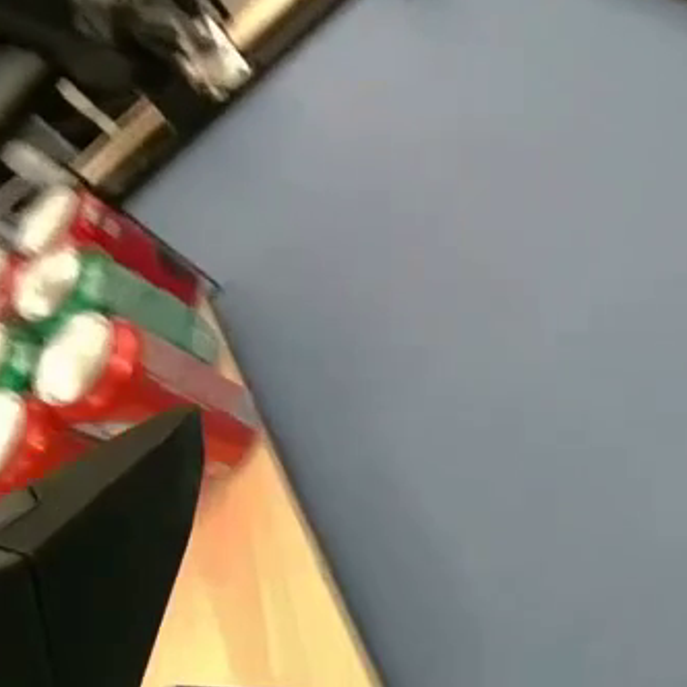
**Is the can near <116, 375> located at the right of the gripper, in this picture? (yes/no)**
No

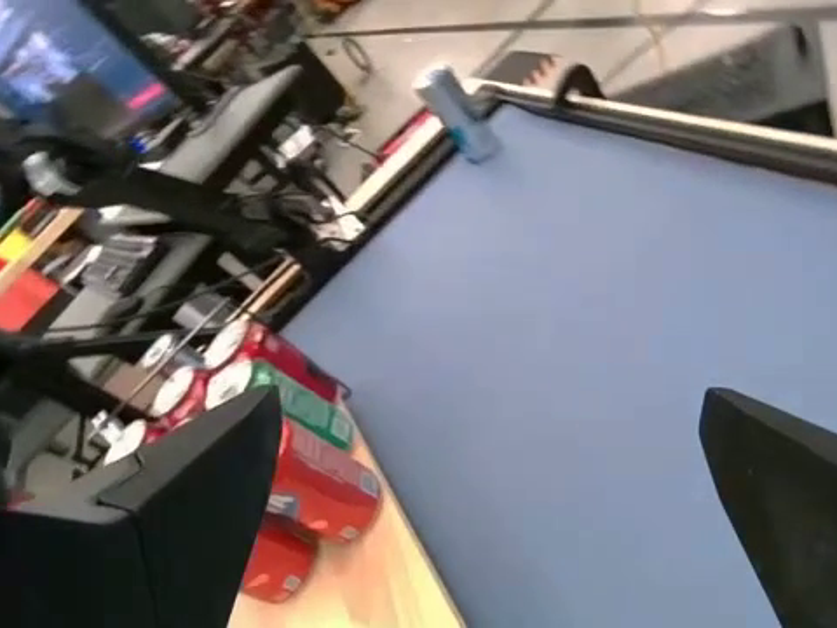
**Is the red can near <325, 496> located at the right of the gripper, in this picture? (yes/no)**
No

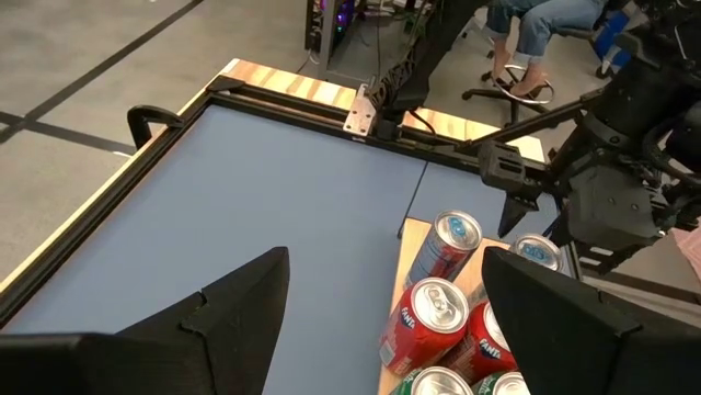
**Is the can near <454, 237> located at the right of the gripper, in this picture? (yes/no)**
Yes

